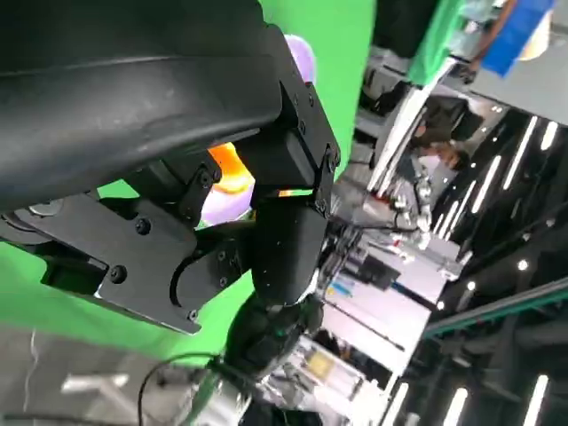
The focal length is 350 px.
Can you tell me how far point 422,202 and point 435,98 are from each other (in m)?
1.11

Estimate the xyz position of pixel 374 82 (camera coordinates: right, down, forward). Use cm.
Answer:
(76.5, -118.1, 309.8)

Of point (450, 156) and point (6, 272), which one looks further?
point (450, 156)

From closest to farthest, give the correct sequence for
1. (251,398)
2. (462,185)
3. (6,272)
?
(6,272) < (251,398) < (462,185)

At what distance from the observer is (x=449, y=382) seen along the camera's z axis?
4.77 m

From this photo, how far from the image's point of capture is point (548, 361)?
341.5cm

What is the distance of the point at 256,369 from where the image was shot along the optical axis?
15.54 inches

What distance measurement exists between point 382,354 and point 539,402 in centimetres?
154.5

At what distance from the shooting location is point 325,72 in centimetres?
47.5

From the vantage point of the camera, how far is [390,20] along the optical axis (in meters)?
0.86

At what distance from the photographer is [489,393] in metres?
3.99

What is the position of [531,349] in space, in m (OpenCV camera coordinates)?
(2.627, 1.469, 3.745)

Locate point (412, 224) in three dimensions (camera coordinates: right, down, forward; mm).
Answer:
(931, 80, 2638)

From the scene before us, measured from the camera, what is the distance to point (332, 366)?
200.6 cm

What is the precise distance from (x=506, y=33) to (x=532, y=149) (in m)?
5.60

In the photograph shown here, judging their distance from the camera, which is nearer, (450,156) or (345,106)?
(345,106)

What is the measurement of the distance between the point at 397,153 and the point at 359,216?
0.55 m

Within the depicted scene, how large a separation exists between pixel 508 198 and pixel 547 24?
5450 mm

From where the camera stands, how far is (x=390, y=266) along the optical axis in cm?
319.5

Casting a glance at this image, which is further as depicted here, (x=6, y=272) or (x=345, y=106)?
(x=345, y=106)

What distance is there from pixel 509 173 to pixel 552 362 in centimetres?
310.8

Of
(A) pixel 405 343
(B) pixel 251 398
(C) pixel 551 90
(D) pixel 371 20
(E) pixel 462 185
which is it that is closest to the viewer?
(B) pixel 251 398

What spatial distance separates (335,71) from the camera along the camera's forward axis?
0.51 metres
